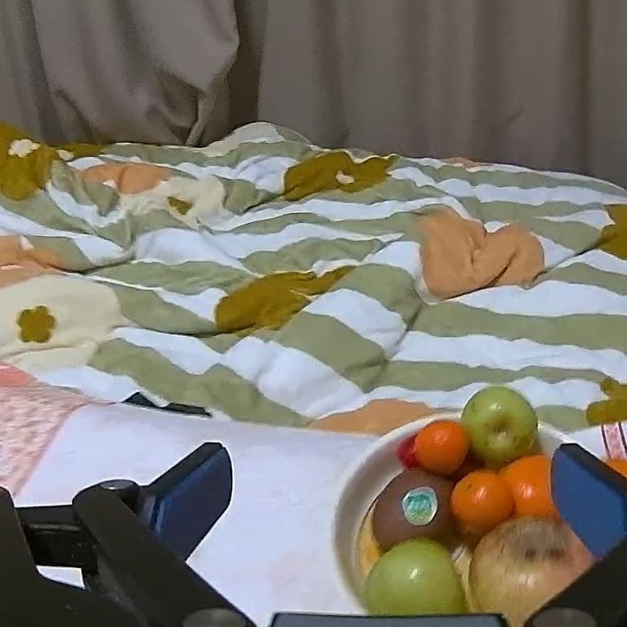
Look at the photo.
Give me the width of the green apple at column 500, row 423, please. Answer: Roughly 0.047 meters.
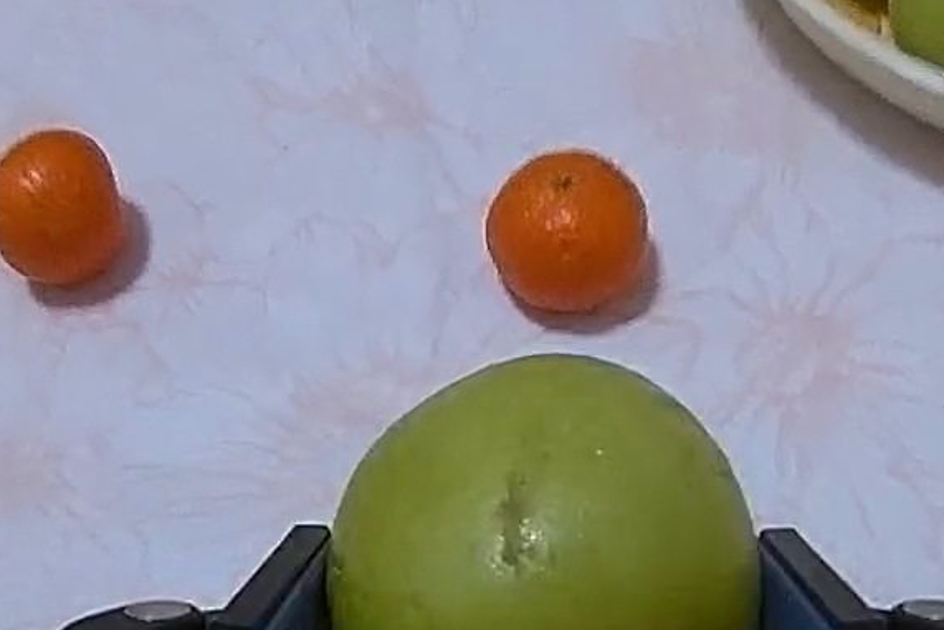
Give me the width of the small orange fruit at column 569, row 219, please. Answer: Roughly 0.036 meters.
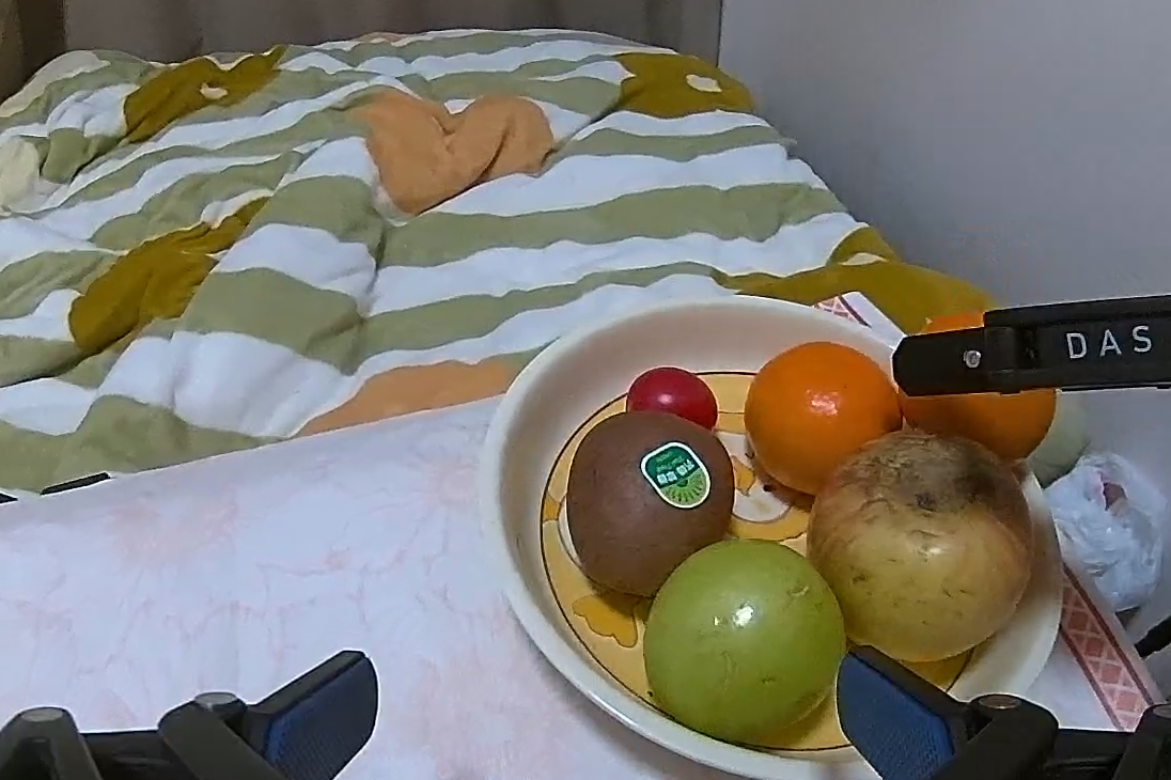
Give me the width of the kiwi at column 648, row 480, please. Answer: Roughly 0.050 meters.
